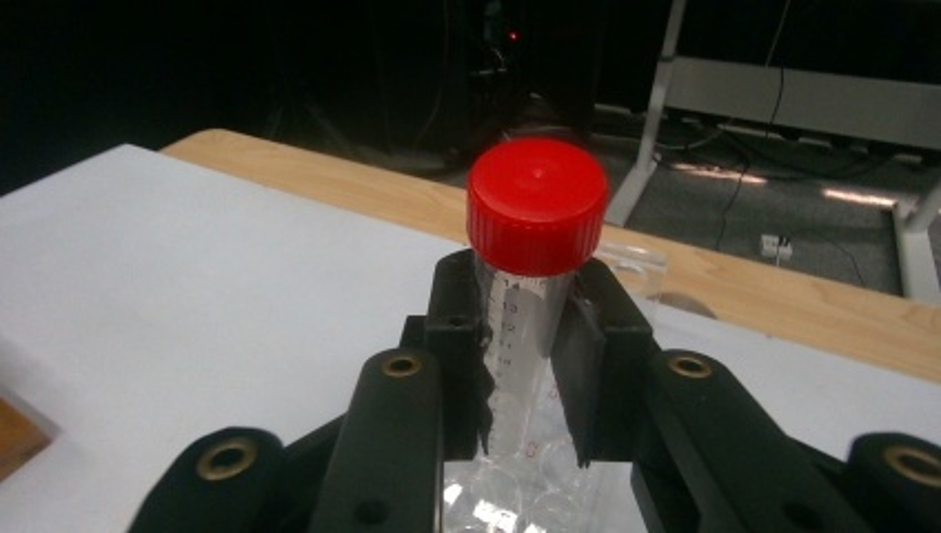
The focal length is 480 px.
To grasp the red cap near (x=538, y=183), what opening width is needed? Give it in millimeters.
16 millimeters.
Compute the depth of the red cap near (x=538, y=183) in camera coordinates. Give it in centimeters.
5.9 centimeters.
